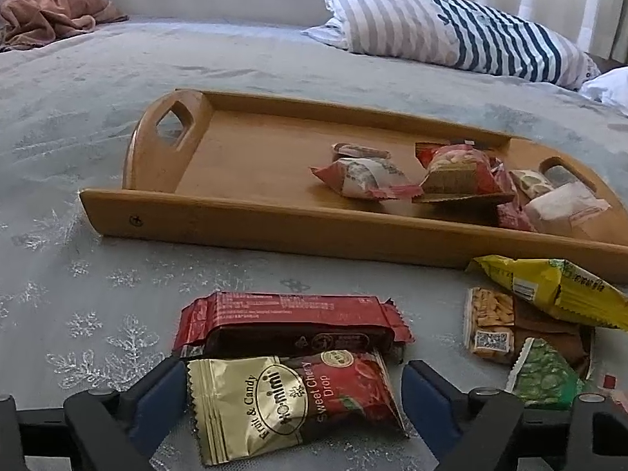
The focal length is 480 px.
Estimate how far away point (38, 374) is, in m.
0.155
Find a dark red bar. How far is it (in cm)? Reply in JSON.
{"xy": [289, 326], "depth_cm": 17.5}
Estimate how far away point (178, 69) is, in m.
0.674
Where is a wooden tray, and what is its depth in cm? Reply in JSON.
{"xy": [366, 245], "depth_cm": 25.1}
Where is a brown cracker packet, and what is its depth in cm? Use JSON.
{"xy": [492, 326], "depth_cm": 20.2}
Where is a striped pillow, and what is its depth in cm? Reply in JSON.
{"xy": [463, 26], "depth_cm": 122.3}
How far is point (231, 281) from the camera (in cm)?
22.5
